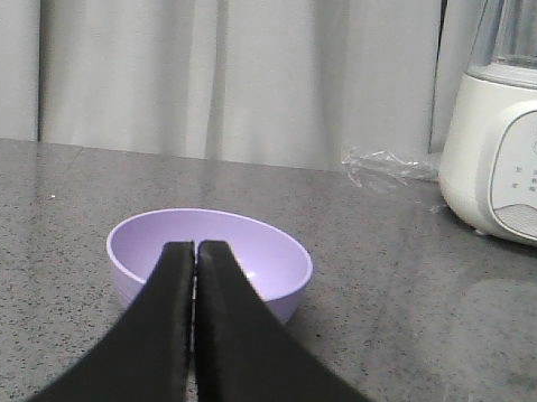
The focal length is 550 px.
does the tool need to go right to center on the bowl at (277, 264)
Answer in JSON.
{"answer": true}
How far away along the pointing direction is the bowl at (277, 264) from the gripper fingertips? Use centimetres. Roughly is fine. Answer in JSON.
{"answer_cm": 24}
